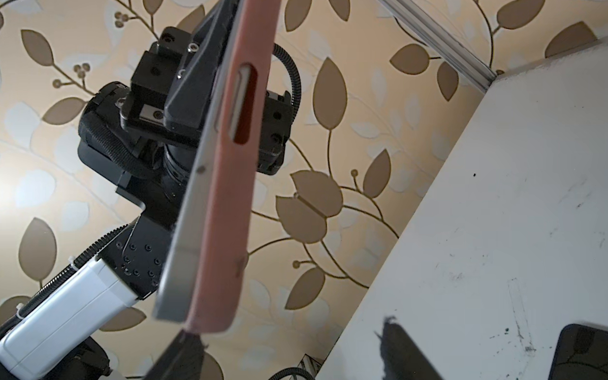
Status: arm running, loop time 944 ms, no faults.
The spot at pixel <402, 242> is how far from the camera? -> 68.0 cm
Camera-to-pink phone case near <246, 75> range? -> 9.2 cm
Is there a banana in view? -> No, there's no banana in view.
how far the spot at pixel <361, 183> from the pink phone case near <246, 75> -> 68.7 cm
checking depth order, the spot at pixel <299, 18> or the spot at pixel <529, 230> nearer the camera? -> the spot at pixel <529, 230>
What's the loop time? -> 944 ms
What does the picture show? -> A black and white robot arm holds a phone-like object in a pink case near a white surface, with leaf-patterned wallpaper behind.
